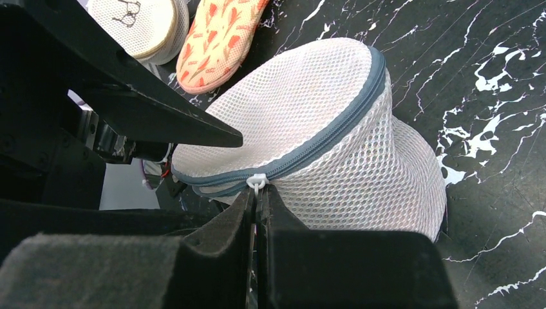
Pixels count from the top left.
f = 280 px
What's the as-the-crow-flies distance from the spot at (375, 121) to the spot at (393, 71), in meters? Looks like 0.169 meters.
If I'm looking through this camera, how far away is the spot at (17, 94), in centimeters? Somewhere near 9.7 centimeters.
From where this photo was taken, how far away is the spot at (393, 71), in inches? It's about 11.2 inches away.
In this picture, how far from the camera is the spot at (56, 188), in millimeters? Depth: 121 millimeters.
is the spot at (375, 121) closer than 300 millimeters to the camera yep
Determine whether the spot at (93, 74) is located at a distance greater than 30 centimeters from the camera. nope
